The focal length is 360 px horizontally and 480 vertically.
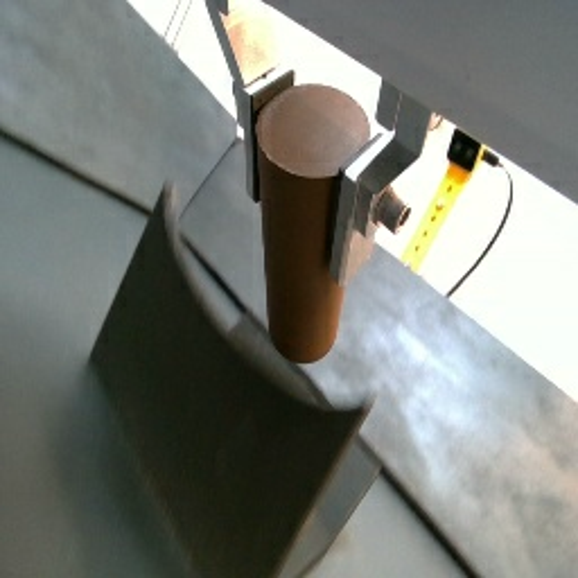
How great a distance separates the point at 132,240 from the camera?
352 millimetres

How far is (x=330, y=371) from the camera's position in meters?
0.363

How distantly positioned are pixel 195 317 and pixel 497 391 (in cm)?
34.1

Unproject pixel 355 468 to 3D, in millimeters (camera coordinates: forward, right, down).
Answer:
(198, 41, 74)

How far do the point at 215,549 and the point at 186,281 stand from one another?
0.078m

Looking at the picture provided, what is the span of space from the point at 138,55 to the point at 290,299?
433mm

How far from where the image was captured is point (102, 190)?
1.334 feet

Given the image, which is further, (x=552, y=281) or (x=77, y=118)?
(x=552, y=281)

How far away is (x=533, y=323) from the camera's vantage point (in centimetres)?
50.2

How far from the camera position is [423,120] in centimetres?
9.2

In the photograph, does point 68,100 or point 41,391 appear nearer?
point 41,391

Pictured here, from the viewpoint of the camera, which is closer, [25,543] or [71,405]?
[25,543]

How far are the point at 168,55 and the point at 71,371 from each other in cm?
45.6

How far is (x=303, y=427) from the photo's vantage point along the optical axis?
0.115 m

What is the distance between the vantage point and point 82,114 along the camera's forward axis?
38.4 cm

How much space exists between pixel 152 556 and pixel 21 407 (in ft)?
0.207

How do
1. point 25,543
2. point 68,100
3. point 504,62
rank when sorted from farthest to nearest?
point 68,100, point 25,543, point 504,62

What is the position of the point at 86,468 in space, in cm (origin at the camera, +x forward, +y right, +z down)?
(12.7, -7.1, 4.8)

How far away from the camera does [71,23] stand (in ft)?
1.254

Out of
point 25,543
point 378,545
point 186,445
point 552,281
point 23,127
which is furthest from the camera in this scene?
point 552,281

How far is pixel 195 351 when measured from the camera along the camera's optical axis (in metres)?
0.142

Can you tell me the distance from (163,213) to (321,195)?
0.270ft

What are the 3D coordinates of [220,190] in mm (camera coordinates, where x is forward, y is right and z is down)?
(538, -94, -115)
